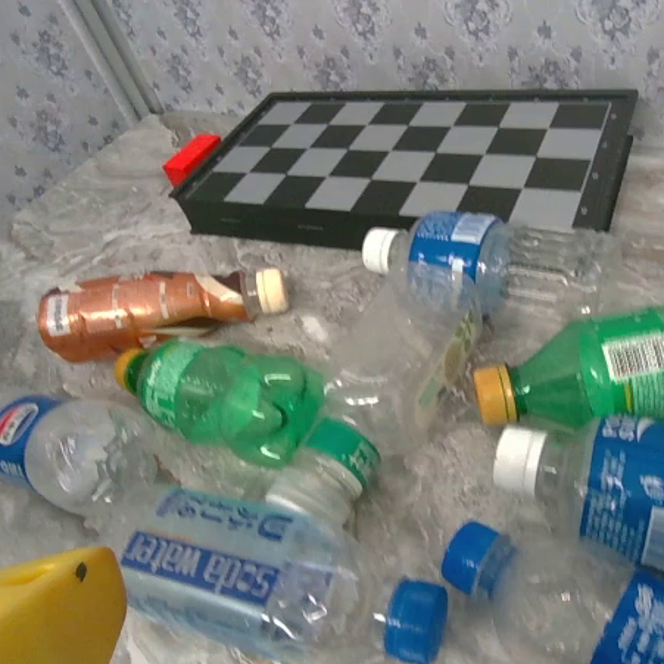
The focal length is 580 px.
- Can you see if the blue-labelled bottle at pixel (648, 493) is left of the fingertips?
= no
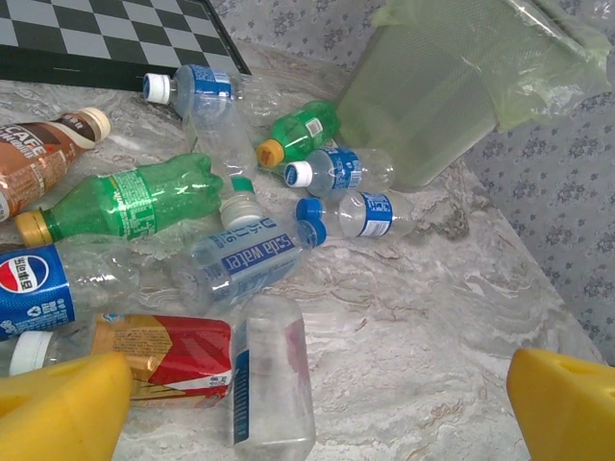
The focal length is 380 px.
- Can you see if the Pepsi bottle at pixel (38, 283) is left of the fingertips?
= yes
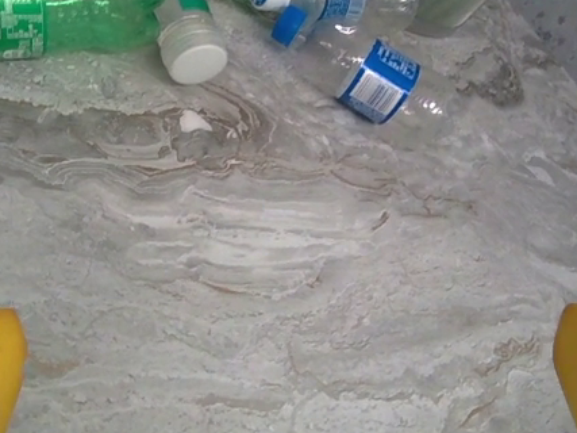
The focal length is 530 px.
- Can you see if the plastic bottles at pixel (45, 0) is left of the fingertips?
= yes
